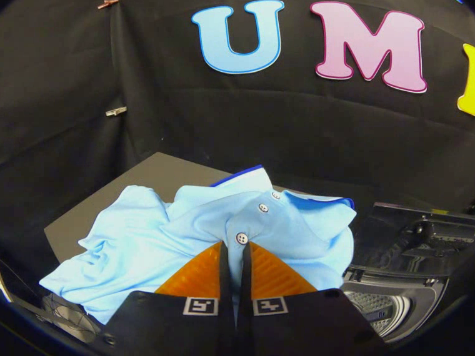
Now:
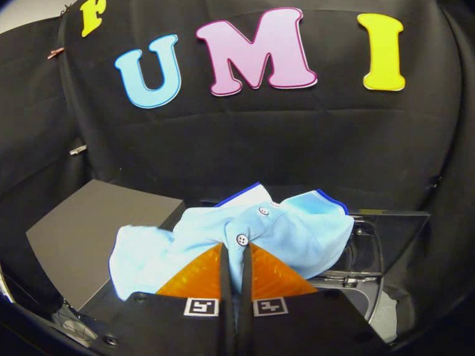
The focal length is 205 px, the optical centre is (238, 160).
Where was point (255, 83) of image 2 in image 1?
[368, 74]
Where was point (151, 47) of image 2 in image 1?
[248, 7]
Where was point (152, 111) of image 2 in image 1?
[232, 78]
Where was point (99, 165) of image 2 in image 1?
[137, 132]
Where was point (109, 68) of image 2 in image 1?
[183, 21]
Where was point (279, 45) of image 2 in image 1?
[400, 46]
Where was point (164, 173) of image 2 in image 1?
[224, 152]
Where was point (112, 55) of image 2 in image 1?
[189, 9]
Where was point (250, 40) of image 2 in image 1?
[372, 32]
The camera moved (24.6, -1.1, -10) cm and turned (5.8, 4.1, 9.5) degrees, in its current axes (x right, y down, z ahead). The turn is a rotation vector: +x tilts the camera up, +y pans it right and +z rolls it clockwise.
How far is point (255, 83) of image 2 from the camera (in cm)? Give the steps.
Same point in image 1: (368, 74)
Lens distortion: too large to triangulate
Estimated depth ≈ 63.5 cm
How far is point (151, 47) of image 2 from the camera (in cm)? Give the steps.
Same point in image 1: (248, 7)
Lens distortion: too large to triangulate
Estimated depth ≈ 62.8 cm
